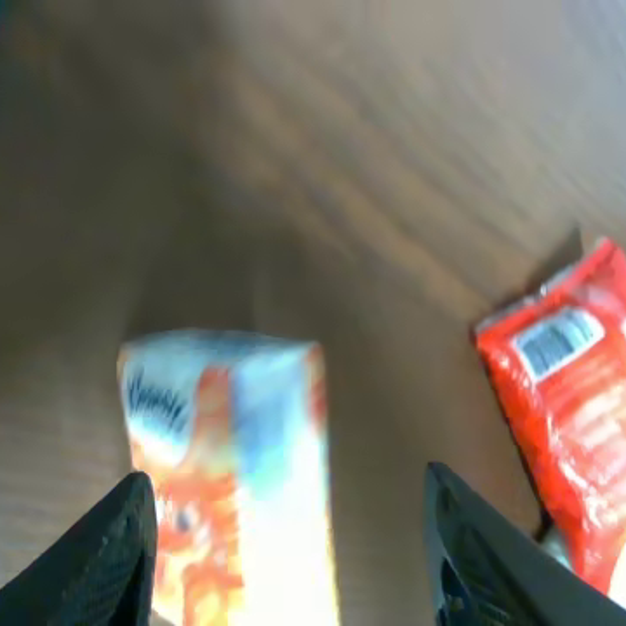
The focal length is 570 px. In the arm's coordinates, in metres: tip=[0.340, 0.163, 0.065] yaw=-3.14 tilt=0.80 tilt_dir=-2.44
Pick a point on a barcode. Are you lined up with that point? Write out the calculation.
Barcode: pixel (564, 336)
Where the gripper would land, going straight down: (185, 479)
Error right in the picture ≈ 0.200 m
Error up in the picture ≈ 0.033 m
Picture right, in the arm's axes = (cos(yaw), sin(yaw)) = (cos(-3.14), sin(-3.14)) = (-1.000, -0.002)
Picture up, in the arm's axes = (-sin(yaw), cos(yaw)) = (0.002, -1.000)
Move = error right * picture right + error up * picture up = 0.200 * (-1.000, -0.002) + 0.033 * (0.002, -1.000) = (-0.200, -0.033) m
Goal = tip + move = (0.340, 0.163) + (-0.200, -0.033) = (0.140, 0.130) m
Length of the move = sqrt((-0.200)^2 + (-0.033)^2) = 0.203 m
Lined up (within 0.02 m)? 0.203 >= 0.02, so no
